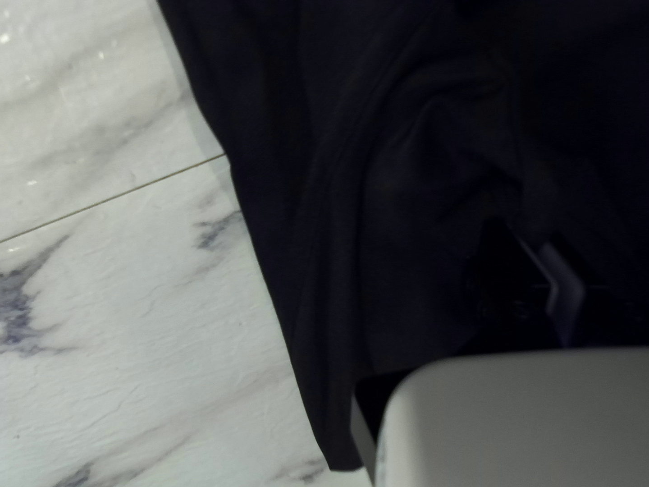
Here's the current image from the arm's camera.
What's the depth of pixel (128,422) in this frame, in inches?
8.9 in
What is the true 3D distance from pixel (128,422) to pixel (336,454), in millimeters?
107 mm
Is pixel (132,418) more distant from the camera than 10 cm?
Yep
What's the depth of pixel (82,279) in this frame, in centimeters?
18.0 cm
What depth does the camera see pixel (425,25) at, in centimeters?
15.5 cm
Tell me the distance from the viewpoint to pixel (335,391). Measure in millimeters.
227 mm
